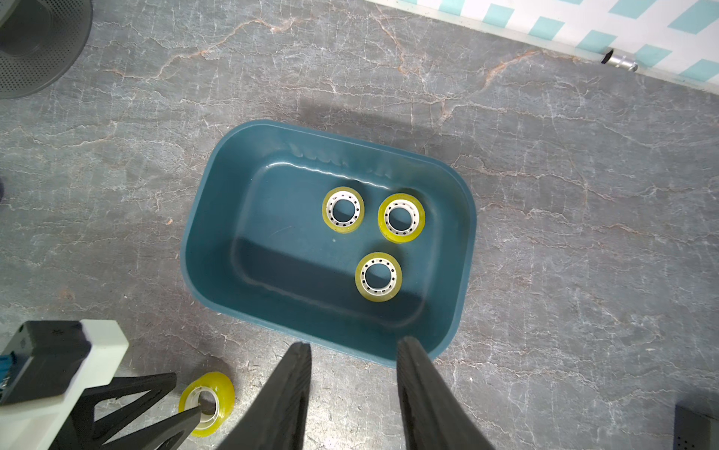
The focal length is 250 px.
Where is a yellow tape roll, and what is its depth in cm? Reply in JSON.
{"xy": [217, 385], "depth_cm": 25.5}
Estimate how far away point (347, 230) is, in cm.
26.9
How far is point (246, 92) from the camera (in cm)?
32.0
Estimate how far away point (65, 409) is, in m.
0.152
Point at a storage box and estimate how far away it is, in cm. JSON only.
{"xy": [272, 241], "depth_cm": 28.5}
